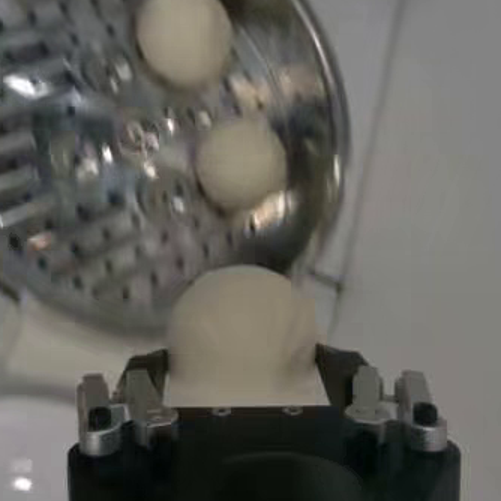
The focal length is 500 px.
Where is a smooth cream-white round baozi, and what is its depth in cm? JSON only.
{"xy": [183, 26], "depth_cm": 35.3}
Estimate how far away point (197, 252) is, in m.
0.396
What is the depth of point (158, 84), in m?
0.390
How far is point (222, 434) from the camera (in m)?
0.154
